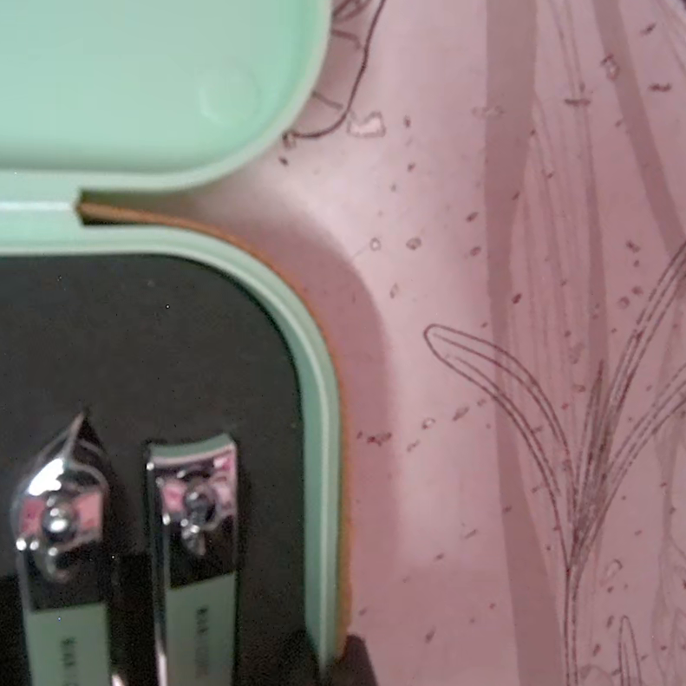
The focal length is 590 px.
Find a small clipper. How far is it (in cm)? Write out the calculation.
Location: (197, 470)
Edge pixels: (155, 606), (236, 603)
Apparent size = sqrt((236 - 155)^2 + (606 - 603)^2) = 81 px
Actual size: about 1.2 cm
Distance from the camera = focal length * actual size / apparent size = 590 * 1.2 / 81 = 8.7 cm
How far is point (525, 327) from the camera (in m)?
0.11
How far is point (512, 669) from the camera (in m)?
0.13
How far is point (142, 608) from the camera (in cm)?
8.6
